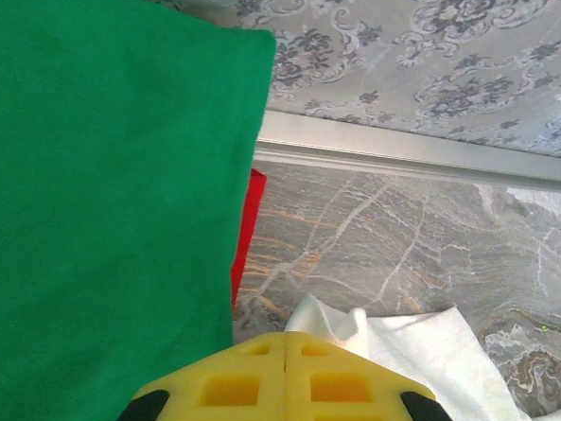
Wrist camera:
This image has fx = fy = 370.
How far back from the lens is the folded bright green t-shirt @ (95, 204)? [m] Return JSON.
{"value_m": 0.102}

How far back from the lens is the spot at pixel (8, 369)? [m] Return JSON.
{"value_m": 0.093}

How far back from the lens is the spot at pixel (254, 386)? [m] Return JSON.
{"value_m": 0.070}

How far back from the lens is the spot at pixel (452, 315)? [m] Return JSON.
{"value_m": 0.220}

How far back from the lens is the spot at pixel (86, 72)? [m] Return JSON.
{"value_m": 0.101}

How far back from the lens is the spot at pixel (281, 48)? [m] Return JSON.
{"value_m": 0.174}

